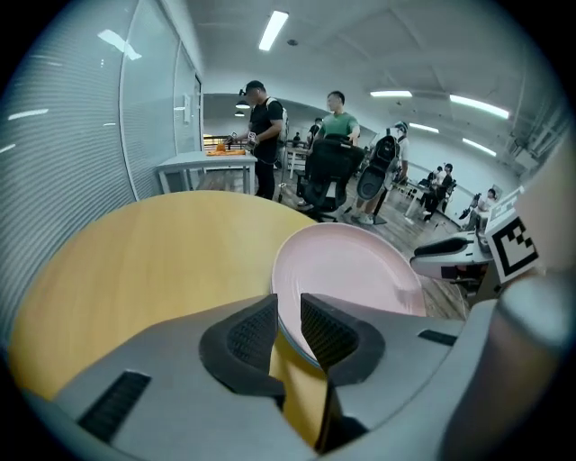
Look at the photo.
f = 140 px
If I drew a straight line from the white table at (202,163) to the point at (267,158), how long would it be? In m, please. Just the number.
Answer:
0.8
Where along the depth axis is the white table at (202,163), counting from the camera? In m, please. Just the number.
Answer:
1.1
Find the depth of the point at (168,279). In m, please. Just the number.
Answer:
0.2
Give the depth of the point at (190,219) relative to the camera. In m, please. Just the number.
Answer:
0.3
What's the range from the camera to the point at (267,158)? In m, please. Just the number.
Answer:
1.6
Which is the more distant of the point at (253,142) and the point at (203,184)?
Answer:
point at (203,184)
is the point at (319,110) nearer to camera compared to the point at (293,356)
(yes/no)
Answer:
No.
The point at (168,279) to the point at (203,184), how far? In m, please. Just the number.
Answer:
3.3
